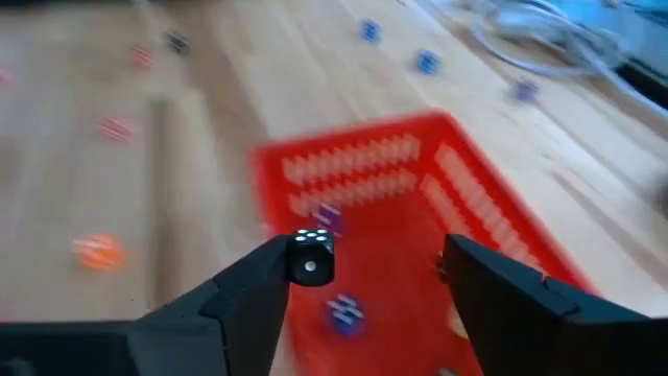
The gap from the gripper tips to the black die @ (311, 243) is around 23 mm.
The gap from the gripper tips to the blue die @ (344, 307) is around 73 mm.
